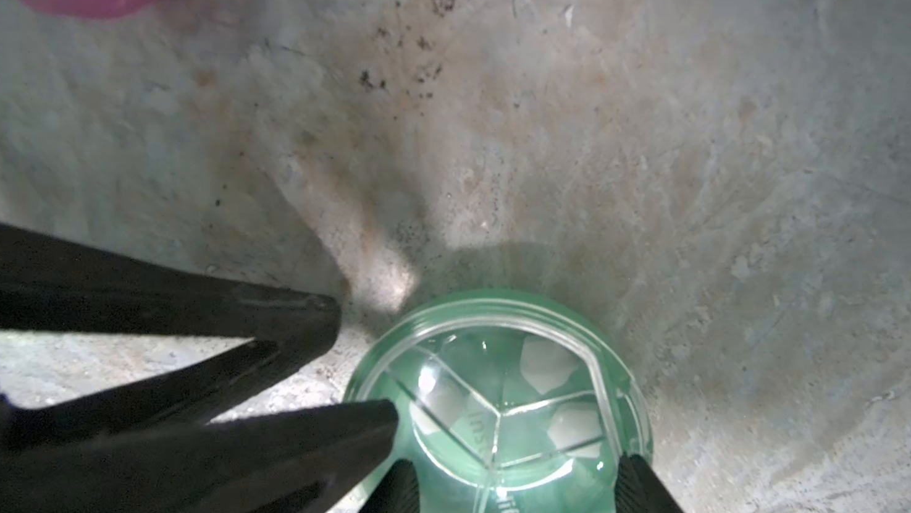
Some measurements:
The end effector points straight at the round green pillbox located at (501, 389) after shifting 0.1 cm left and 0.6 cm up.
